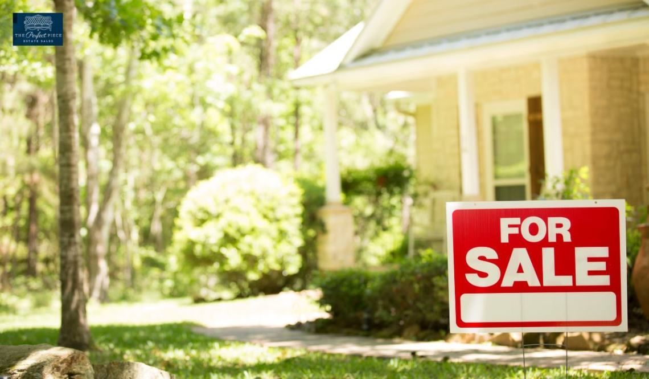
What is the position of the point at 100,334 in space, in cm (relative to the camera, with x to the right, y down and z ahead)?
(-287, 186, 1053)

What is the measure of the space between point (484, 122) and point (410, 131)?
22873 millimetres

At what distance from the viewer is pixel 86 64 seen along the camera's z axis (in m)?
19.0

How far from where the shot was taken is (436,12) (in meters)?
13.6

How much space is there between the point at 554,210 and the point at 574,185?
15.8ft

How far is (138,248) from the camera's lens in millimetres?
34688

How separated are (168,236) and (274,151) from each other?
242 inches

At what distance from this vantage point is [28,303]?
21.7m

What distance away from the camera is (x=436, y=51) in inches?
496

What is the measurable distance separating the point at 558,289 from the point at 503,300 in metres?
0.36

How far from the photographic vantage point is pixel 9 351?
4953 millimetres

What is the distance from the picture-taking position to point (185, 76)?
2119 cm

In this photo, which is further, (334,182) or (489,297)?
(334,182)

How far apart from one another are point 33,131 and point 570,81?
17.9 m

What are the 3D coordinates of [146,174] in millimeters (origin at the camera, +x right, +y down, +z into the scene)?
(-7482, -646, 34594)

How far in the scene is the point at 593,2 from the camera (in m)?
11.7

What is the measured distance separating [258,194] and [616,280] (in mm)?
12057

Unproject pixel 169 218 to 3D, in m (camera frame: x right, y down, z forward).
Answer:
(-6.64, 1.24, 35.19)

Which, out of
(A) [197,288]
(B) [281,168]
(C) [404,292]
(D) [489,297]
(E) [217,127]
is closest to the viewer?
(D) [489,297]

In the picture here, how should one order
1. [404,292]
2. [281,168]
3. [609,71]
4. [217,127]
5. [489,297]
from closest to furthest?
[489,297]
[404,292]
[609,71]
[217,127]
[281,168]

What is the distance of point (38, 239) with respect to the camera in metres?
29.7

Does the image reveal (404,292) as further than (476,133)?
No

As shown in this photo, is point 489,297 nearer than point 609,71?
Yes
